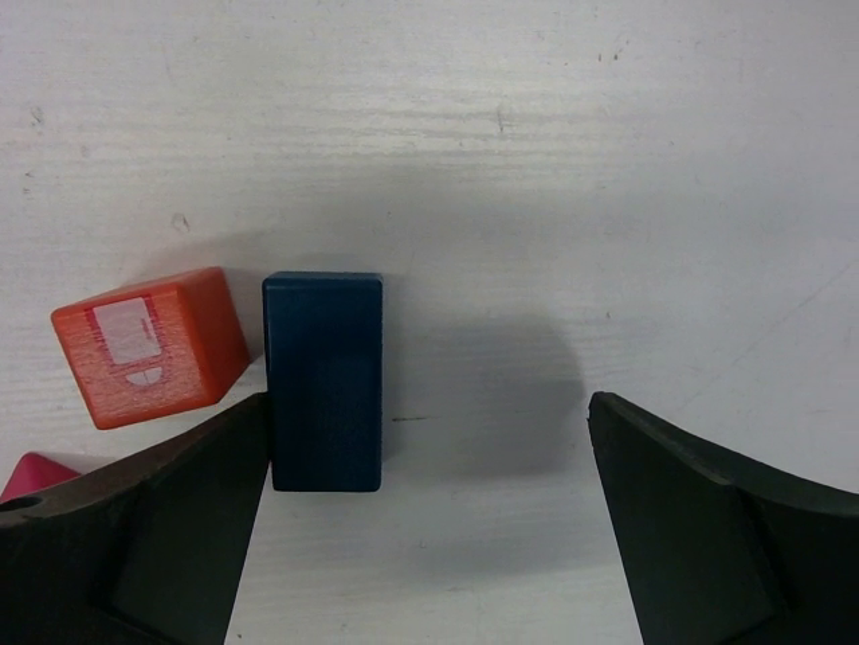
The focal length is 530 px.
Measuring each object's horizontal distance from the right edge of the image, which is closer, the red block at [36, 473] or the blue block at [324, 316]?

the blue block

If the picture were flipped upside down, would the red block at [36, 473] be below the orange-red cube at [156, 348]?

no

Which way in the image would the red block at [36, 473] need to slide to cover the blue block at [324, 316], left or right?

right

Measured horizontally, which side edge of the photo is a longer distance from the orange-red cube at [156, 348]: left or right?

right

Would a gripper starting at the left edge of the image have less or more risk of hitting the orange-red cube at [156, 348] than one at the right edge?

more

